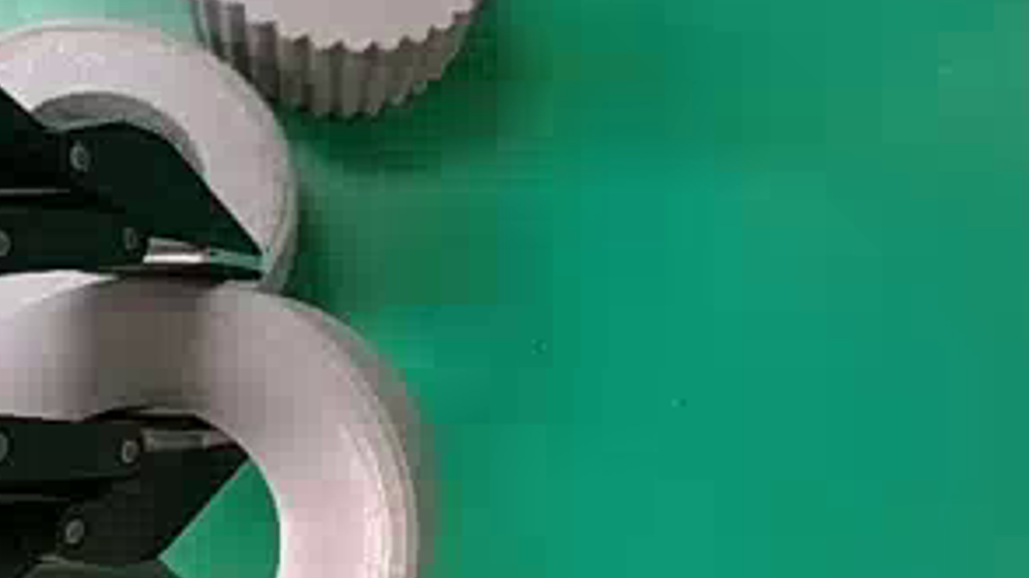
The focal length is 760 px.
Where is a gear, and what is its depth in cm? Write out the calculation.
Position in the image: (341, 33)
Opposite edges: (197, 17), (470, 17)
Span in the image = 470 - 197 = 273 px
True span ~ 8.6 cm
Depth = focal length * true span / span in the image = 760 * 8.6 / 273 = 23.9 cm
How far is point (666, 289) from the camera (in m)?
0.317
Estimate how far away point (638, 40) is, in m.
0.328
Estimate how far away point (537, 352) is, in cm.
29.5
